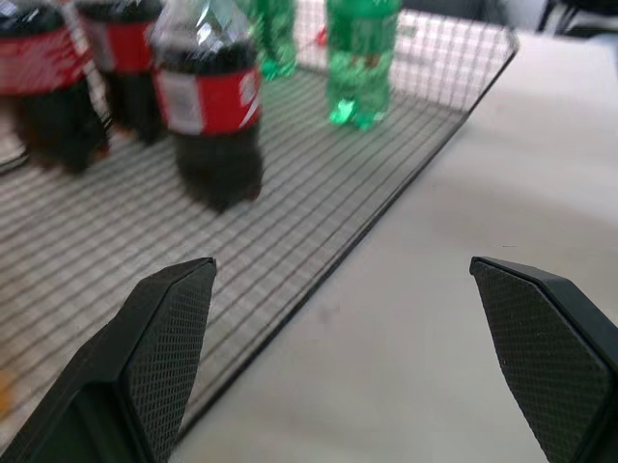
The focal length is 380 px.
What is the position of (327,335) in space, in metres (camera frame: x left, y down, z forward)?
(-0.011, 0.053, 0.200)

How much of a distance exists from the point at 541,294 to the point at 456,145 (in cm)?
29.9

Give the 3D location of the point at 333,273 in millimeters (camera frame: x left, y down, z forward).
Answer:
(-16, 24, 230)

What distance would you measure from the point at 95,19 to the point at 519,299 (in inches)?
11.55

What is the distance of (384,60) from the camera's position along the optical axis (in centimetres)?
32.2

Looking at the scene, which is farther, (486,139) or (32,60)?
(486,139)

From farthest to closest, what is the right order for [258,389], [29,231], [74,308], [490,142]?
[490,142]
[29,231]
[74,308]
[258,389]

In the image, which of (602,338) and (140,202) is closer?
(602,338)

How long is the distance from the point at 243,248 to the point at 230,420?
0.348ft

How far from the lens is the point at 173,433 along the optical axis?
7.2cm

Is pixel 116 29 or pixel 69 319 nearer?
pixel 69 319

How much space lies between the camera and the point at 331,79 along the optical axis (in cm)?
34.2

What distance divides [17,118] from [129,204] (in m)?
0.088

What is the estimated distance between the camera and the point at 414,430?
162 mm

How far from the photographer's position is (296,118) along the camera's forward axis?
0.370m

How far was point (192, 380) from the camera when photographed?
0.275 ft

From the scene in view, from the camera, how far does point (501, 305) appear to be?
8.8 cm

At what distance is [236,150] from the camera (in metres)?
0.236

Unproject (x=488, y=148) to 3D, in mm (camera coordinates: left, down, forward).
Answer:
(-164, -78, 341)

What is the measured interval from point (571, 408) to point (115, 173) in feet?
1.026

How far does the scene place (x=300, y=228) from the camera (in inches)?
10.17

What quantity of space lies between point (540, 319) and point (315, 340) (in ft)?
0.448

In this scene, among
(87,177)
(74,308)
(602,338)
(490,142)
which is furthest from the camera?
(490,142)
